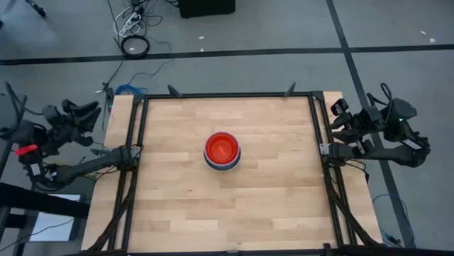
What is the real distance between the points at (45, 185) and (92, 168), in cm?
16.4
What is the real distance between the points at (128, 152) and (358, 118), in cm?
84.6
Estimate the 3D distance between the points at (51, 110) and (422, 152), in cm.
118.0
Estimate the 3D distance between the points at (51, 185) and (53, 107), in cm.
39.5
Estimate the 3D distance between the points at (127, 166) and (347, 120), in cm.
83.7
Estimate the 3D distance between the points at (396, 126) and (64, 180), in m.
1.17
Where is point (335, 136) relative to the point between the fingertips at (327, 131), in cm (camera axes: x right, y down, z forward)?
2.2, 1.4, -0.1
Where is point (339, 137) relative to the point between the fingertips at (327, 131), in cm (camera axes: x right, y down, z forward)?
3.8, 1.9, 0.7
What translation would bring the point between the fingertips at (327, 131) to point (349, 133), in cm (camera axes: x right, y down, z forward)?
5.9, 0.6, -0.8
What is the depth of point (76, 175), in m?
0.90
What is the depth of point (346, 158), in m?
0.90
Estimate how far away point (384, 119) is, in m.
0.64
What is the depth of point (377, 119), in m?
0.60
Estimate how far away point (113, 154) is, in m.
0.91
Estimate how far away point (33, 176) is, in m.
0.79
